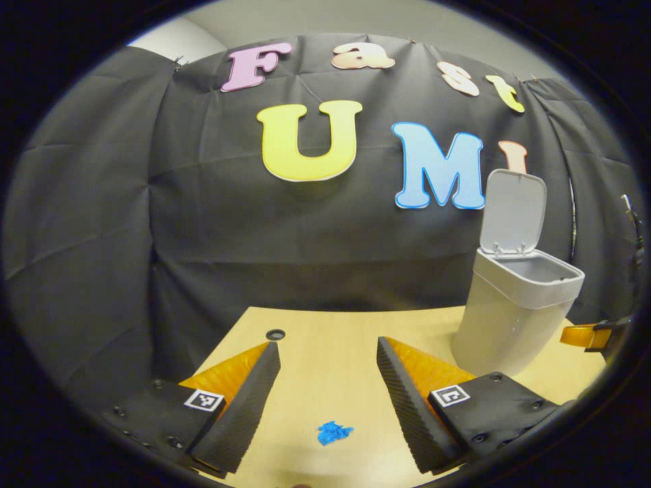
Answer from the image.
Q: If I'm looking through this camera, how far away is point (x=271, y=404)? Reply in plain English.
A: Around 31.9 centimeters.
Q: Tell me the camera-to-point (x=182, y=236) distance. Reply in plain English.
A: Roughly 75.2 centimeters from the viewpoint.
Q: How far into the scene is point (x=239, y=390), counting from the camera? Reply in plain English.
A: Approximately 7.8 centimeters.
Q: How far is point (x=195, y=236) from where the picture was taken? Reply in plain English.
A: Maybe 75.3 centimeters.
